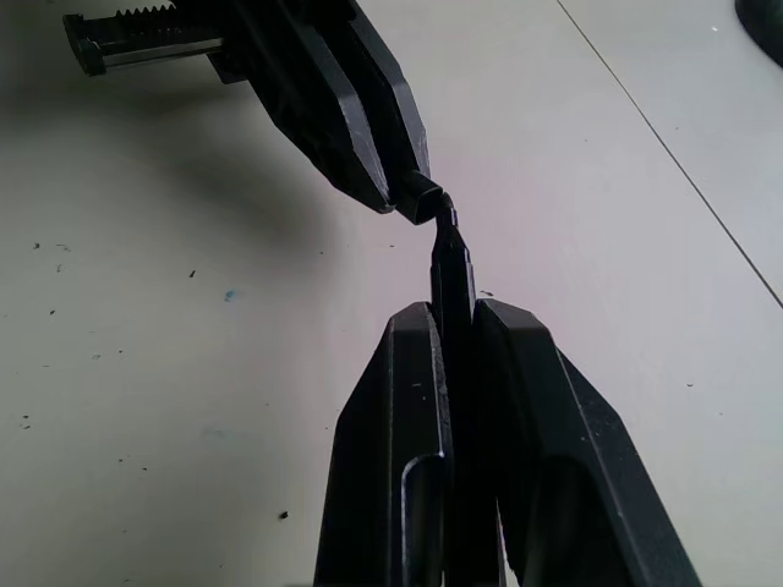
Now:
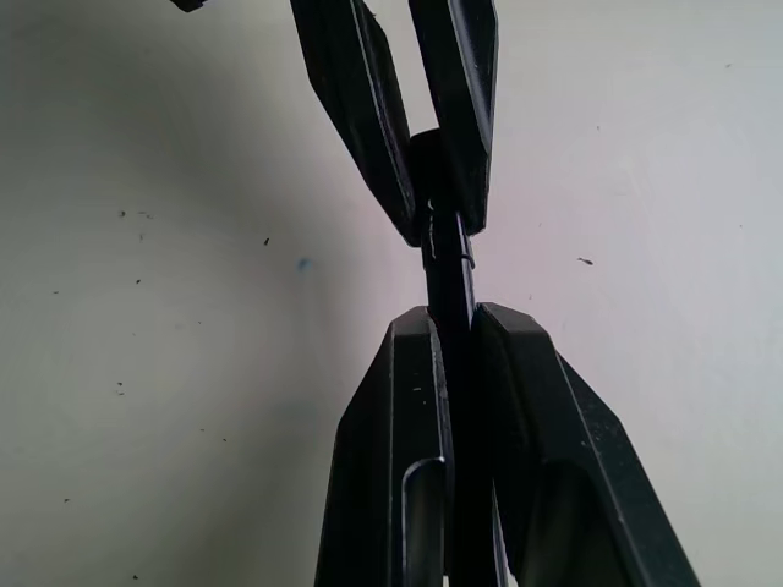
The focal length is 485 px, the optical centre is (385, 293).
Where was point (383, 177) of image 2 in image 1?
moved
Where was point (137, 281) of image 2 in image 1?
[52, 311]
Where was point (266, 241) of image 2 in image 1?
[191, 273]
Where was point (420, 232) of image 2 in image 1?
moved
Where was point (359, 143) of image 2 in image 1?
moved
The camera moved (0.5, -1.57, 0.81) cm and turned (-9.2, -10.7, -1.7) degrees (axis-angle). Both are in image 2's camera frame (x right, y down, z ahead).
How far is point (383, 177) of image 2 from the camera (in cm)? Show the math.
In image 1: it moved, so can't triangulate
Estimated depth ≈ 9.7 cm
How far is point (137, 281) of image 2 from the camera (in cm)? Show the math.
In image 1: (52, 311)
Lens distortion: small
Corrected for the turn = (52, 311) rotated by (9.2, 10.7, 1.7) degrees = (170, 227)
Parallax in y = 227 - 281 = -54 px
Pixels from centre = 227 - 293 = -66 px
Depth = (focal length · move down - pixels from centre · move ahead) / parallax = (485 · (-1.57) - (-66) · 0.81) / (-54) = (-761.45 - (-53.46)) / (-54) = -707.99 / (-54) = 13.1 cm
